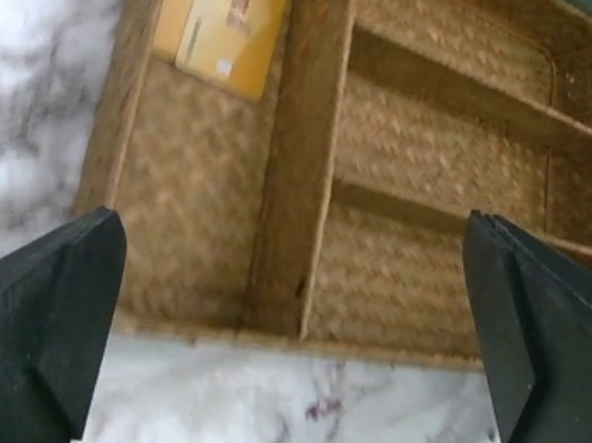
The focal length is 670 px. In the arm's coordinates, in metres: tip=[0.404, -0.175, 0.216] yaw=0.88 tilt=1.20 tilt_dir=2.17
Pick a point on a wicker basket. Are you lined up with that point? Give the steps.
Wicker basket: pixel (438, 90)
Where the gripper would land, going straight down: (58, 266)
Error right in the picture ~ 0.220 m
Error up in the picture ~ 0.120 m
Picture right, in the arm's axes = (cos(yaw), sin(yaw)) = (cos(0.88), sin(0.88)) = (0.637, 0.771)
Picture up, in the arm's axes = (-sin(yaw), cos(yaw)) = (-0.771, 0.637)
Move = error right * picture right + error up * picture up = 0.220 * (0.637, 0.771) + 0.120 * (-0.771, 0.637) = (0.048, 0.246) m
Goal = tip + move = (0.404, -0.175) + (0.048, 0.246) = (0.452, 0.071) m
Distance to move = sqrt(0.048**2 + 0.246**2) = 0.251 m
Lined up (within 0.02 m)? 0.251 >= 0.02, so no
